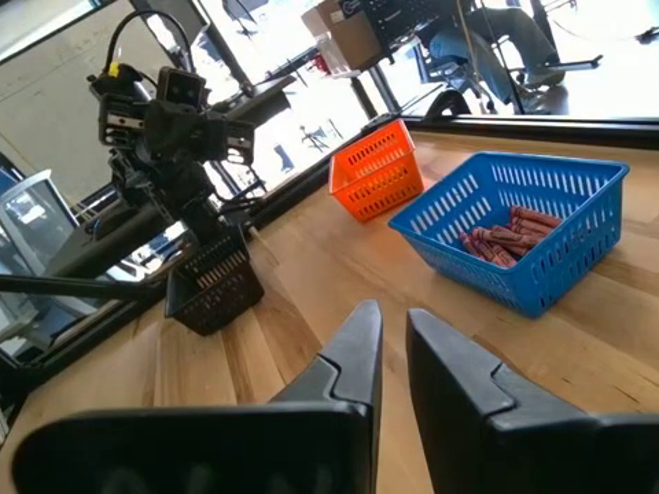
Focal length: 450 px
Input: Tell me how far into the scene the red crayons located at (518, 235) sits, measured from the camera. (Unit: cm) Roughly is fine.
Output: Its depth is about 34 centimetres.
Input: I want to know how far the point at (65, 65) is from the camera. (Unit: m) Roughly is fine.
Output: About 2.80 metres from the camera.
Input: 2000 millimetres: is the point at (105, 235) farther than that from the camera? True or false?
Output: False
